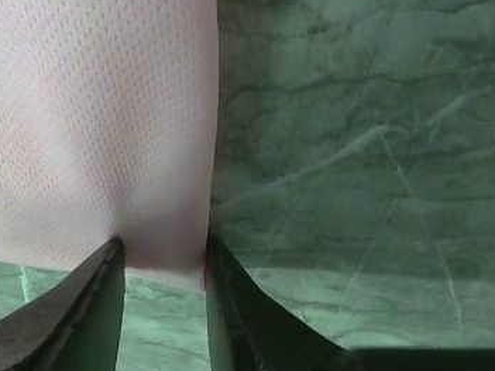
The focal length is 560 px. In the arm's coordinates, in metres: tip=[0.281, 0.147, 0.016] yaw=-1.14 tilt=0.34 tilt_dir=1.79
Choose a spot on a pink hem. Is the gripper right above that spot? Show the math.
Pink hem: pixel (168, 232)
Spot straight below the gripper: (163, 253)
Offset right in the picture: about 0.002 m
Offset up in the picture: about 0.011 m
Picture right, in the arm's axes = (cos(yaw), sin(yaw)) = (cos(-1.14), sin(-1.14)) = (0.418, -0.909)
Picture up, in the arm's axes = (-sin(yaw), cos(yaw)) = (0.909, 0.418)
Move = offset right * picture right + offset up * picture up = 0.002 * (0.418, -0.909) + 0.011 * (0.909, 0.418) = (0.011, 0.003) m
Target = tip + move = (0.281, 0.147) + (0.011, 0.003) = (0.292, 0.150) m
Length of the move = sqrt(0.011^2 + 0.003^2) = 0.011 m
Lined up (within 0.02 m)? 0.011 < 0.02, so yes
